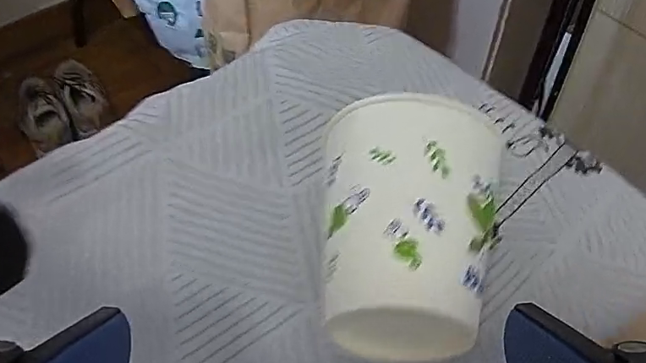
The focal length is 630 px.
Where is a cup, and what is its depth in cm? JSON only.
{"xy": [405, 238], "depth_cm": 19.6}
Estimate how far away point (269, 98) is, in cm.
30.8
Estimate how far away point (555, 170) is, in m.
0.291
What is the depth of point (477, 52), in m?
1.093
